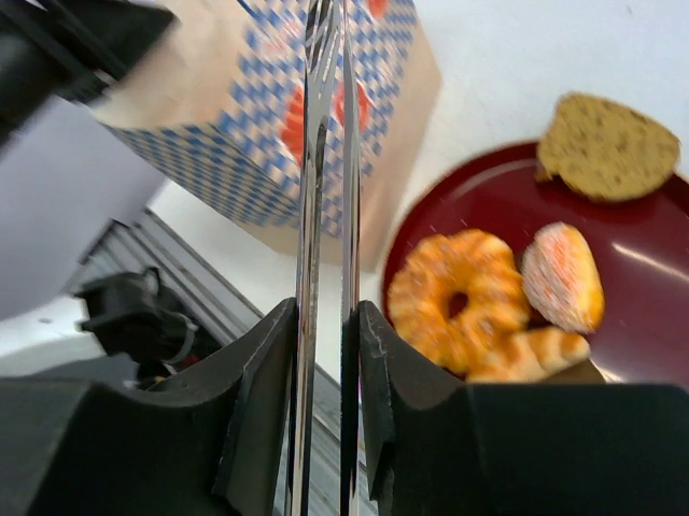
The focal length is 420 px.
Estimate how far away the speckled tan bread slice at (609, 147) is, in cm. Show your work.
Actual size: about 8.3 cm
Edges: (591, 199), (624, 107)
Apparent size = sqrt((624 - 591)^2 + (199 - 107)^2) = 98 px
Distance = focal length * actual size / apparent size = 420 * 8.3 / 98 = 35.6 cm
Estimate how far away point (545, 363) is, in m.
0.325
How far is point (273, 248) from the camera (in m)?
0.541
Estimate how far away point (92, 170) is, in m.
0.673
